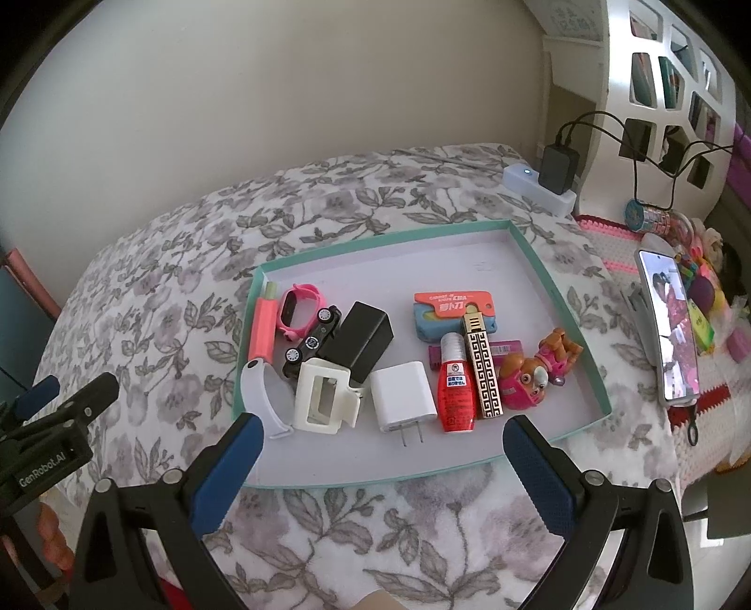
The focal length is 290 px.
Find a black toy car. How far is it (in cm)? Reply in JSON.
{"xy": [329, 316], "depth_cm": 23.8}
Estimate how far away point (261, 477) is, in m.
0.201
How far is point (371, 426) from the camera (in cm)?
21.5
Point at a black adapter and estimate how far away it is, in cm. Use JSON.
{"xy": [559, 163], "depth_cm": 27.8}
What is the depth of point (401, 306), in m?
0.274
